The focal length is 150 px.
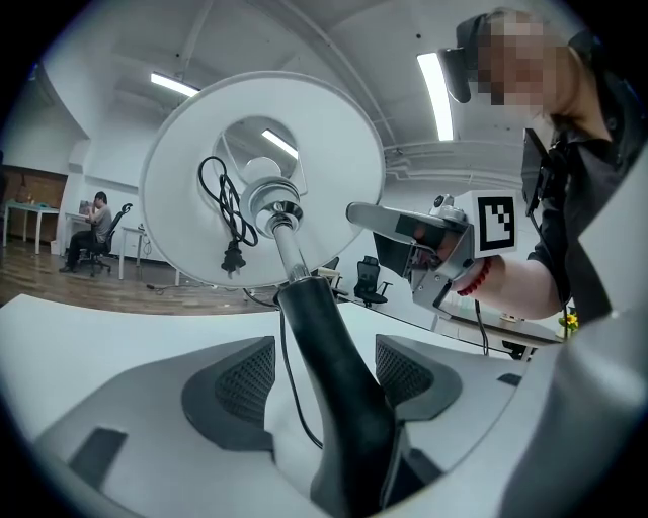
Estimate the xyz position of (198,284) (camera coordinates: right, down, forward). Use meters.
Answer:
(-2.134, 0.405, 2.107)

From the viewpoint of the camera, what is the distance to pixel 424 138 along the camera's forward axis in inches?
81.59

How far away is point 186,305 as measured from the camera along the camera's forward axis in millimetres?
1446

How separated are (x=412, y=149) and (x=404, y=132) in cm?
35.8

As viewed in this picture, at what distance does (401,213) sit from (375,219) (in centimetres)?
2.7

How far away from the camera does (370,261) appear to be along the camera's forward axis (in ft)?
9.667

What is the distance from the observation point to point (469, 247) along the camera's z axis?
11.4 centimetres

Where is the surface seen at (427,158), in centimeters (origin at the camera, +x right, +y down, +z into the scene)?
(197.7, -200.7, 233.4)

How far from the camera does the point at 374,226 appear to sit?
0.507 ft

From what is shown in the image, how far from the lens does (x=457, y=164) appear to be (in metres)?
2.005

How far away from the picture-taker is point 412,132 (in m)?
2.050

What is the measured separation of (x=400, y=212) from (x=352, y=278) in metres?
3.353

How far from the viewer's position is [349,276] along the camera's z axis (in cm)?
346.2

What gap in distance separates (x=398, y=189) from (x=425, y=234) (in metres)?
3.582

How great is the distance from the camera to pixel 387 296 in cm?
285.6

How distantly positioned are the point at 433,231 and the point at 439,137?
2463 mm

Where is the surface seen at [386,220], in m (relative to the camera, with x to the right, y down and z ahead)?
(0.061, -0.042, 0.147)
